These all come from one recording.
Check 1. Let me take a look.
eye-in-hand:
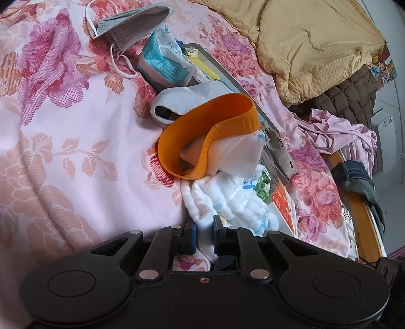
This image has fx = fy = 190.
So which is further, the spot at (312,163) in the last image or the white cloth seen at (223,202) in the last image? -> the spot at (312,163) in the last image
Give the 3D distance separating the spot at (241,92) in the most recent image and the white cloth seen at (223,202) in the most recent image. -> 419 millimetres
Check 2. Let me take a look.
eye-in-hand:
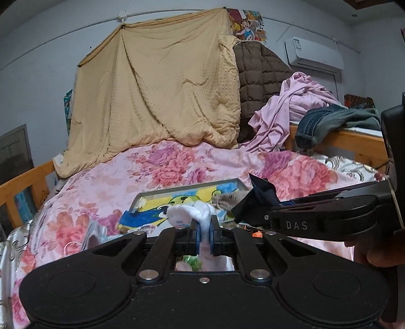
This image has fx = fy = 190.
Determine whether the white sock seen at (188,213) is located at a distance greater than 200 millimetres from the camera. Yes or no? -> no
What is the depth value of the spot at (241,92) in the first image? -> 495 millimetres
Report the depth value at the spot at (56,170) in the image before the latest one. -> 92 millimetres
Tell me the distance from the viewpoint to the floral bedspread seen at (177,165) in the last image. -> 839 millimetres
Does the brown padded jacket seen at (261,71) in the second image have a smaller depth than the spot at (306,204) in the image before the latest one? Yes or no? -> no
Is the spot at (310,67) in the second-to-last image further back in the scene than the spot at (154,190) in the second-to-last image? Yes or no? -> yes
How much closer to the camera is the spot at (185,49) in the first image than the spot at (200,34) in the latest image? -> 827 millimetres
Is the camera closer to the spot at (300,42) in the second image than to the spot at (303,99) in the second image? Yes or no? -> no
